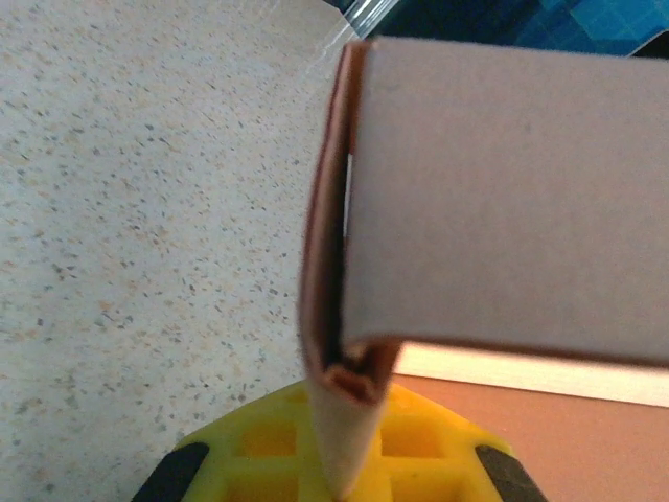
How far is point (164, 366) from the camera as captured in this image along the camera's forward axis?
5.80 inches

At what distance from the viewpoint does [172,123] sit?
222 mm

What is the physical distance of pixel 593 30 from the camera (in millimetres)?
548

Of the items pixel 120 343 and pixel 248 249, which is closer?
pixel 120 343

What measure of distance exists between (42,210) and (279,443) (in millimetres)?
132

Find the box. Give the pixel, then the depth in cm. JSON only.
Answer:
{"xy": [502, 200], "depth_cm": 4.0}

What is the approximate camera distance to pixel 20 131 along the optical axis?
15.7 centimetres

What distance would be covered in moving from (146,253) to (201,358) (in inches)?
1.92

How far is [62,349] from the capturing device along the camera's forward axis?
0.127 metres

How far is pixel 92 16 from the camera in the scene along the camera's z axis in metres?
0.224

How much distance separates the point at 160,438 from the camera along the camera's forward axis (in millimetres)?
133

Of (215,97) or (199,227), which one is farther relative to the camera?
(215,97)

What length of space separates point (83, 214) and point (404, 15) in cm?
66.3

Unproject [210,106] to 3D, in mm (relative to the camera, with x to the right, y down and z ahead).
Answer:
(-78, -91, 256)

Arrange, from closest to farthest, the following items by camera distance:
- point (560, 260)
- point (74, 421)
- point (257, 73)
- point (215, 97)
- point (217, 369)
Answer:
point (560, 260), point (74, 421), point (217, 369), point (215, 97), point (257, 73)

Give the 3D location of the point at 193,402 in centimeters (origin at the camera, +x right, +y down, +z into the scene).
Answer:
(-5.1, 5.5, 14.8)

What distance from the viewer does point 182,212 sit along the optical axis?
0.633 ft

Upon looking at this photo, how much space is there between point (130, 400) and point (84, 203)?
7.9 centimetres
